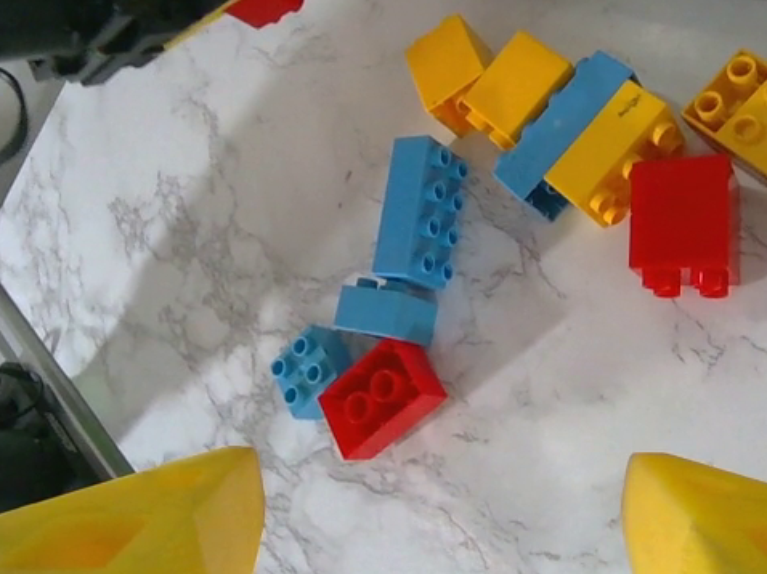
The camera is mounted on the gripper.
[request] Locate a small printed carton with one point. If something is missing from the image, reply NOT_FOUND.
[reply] NOT_FOUND
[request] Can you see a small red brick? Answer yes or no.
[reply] yes
